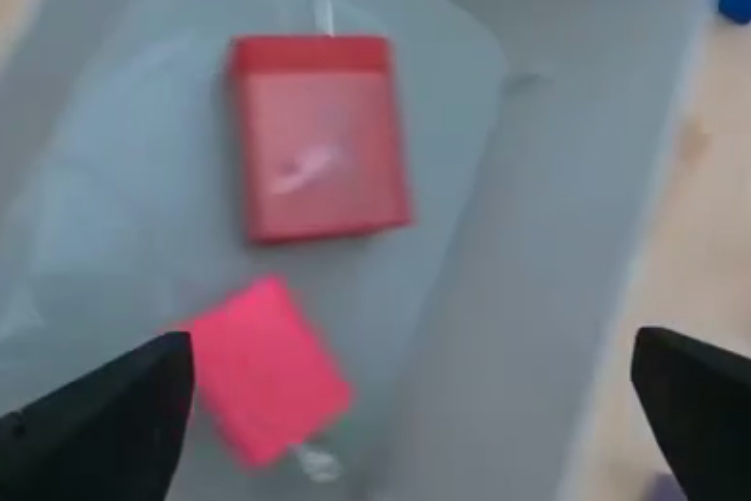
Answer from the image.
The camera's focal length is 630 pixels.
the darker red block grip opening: 4.6cm
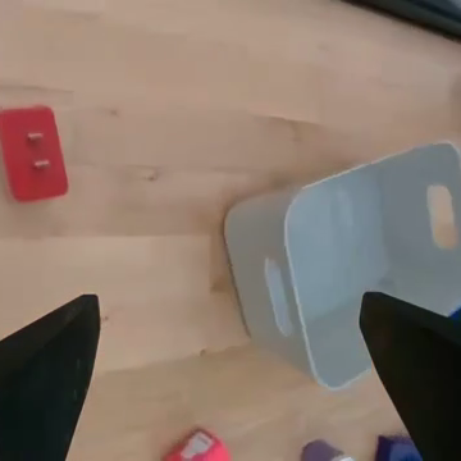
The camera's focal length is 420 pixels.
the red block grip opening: 2.7cm
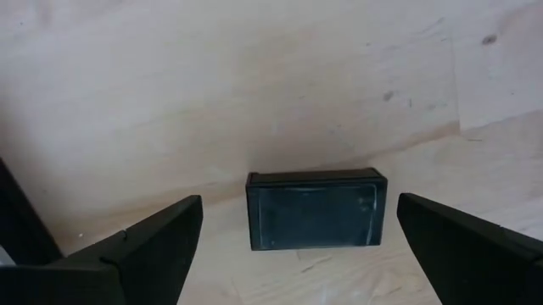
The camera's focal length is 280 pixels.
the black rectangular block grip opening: 3.7cm
